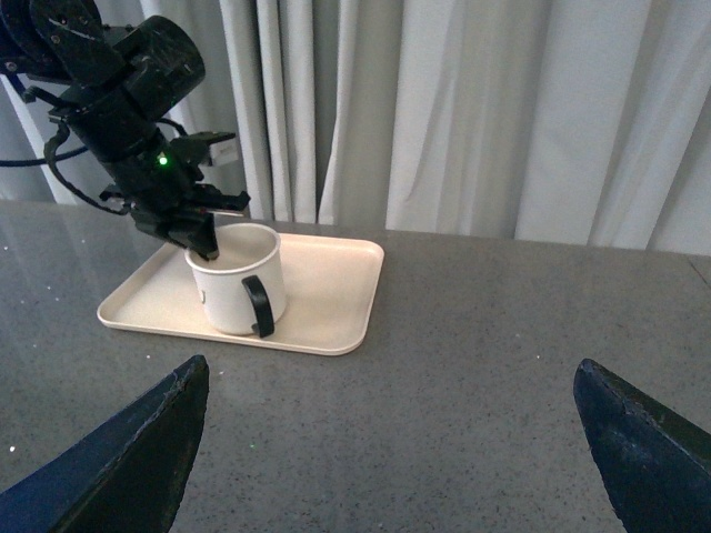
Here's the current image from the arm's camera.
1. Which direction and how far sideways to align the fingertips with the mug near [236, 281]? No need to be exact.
Left: 12 centimeters
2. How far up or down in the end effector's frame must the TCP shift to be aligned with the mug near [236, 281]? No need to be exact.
Down: 15 centimeters
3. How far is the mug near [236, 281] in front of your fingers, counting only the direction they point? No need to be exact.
28 centimeters
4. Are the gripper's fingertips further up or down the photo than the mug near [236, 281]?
Down
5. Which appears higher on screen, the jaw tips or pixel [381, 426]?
The jaw tips
